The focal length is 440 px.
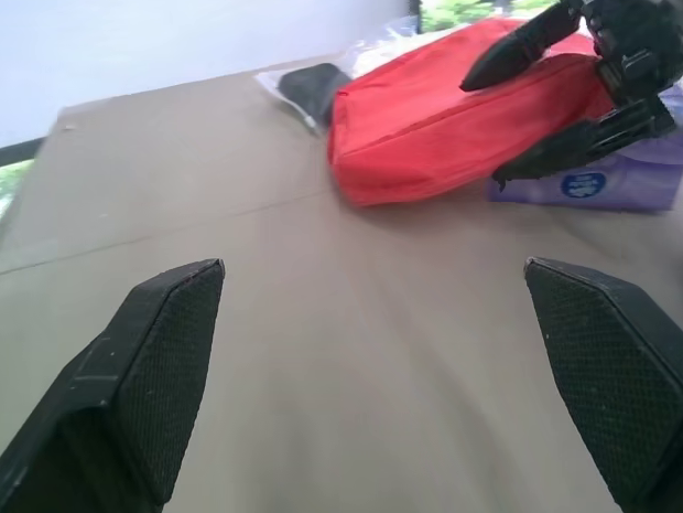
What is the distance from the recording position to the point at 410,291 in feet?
0.843

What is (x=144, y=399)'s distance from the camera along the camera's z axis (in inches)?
2.47

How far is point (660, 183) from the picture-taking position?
0.277 metres

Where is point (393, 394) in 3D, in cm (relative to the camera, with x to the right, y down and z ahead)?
(2.4, 6.4, 20.2)

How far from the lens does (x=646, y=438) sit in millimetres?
62

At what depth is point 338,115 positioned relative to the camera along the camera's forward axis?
38.8 cm

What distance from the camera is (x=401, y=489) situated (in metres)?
0.166

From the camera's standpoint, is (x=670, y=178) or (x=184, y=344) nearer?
(x=184, y=344)

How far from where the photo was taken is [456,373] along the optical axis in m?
0.208

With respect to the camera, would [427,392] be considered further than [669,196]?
No

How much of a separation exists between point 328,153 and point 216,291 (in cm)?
32.0

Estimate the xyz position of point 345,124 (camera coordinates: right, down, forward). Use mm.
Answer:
(3, -111, 364)

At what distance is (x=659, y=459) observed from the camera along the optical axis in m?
0.060

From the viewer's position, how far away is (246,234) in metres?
0.330

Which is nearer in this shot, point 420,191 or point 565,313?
point 565,313

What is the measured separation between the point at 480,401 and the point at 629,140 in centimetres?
16.6

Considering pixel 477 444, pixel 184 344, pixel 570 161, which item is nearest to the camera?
pixel 184 344

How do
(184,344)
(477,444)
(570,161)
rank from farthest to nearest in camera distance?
(570,161), (477,444), (184,344)

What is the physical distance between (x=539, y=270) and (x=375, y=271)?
179mm

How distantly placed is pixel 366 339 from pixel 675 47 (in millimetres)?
213

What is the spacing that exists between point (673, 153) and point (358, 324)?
0.218m

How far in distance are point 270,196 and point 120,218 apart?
0.428ft

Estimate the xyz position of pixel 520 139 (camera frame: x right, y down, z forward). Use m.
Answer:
(0.111, -0.073, 0.270)
